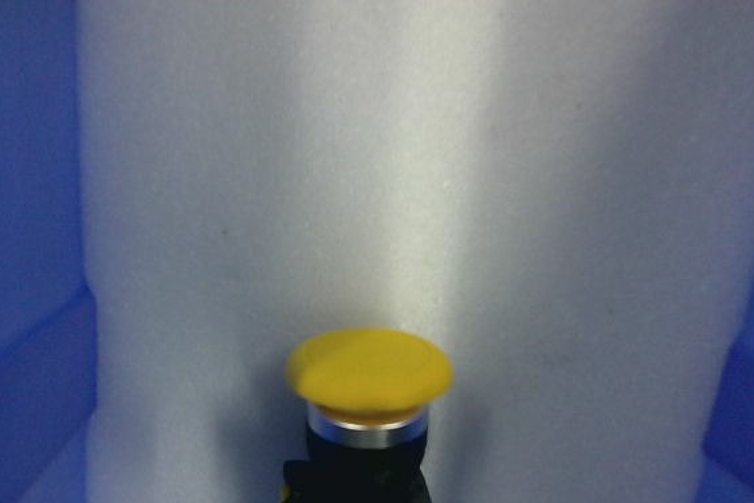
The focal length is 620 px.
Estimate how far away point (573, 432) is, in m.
0.190
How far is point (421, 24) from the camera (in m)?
0.154
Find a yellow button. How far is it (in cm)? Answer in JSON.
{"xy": [380, 374], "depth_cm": 15.9}
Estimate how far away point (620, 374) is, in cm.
18.5
